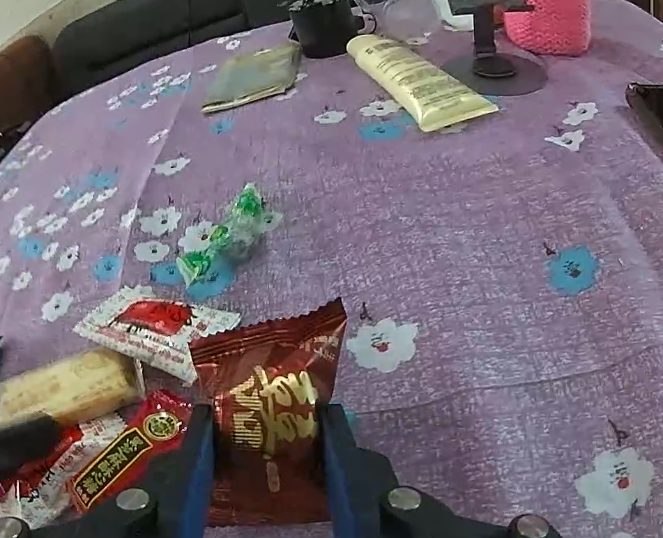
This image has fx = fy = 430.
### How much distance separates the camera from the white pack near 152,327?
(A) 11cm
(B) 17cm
(B) 17cm

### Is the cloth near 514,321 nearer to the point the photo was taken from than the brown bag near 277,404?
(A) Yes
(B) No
(B) No

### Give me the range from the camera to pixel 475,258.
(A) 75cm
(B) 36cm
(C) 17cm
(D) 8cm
(C) 17cm

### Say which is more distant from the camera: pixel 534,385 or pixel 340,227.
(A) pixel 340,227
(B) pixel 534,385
(A) pixel 340,227

